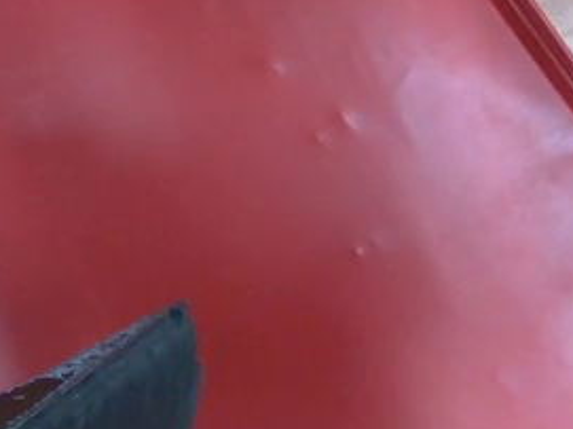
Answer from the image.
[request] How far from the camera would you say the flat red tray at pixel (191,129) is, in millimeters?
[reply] Roughly 205 millimeters from the viewpoint.
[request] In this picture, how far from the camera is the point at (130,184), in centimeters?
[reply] That's 20.5 centimeters.
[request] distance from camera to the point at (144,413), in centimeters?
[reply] The point at (144,413) sits about 13.0 centimeters away.
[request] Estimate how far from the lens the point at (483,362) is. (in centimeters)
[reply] 21.5 centimeters from the camera.
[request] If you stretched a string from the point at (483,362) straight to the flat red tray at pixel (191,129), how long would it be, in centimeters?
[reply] The distance is about 8.6 centimeters.
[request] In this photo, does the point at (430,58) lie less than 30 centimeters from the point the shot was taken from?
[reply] yes
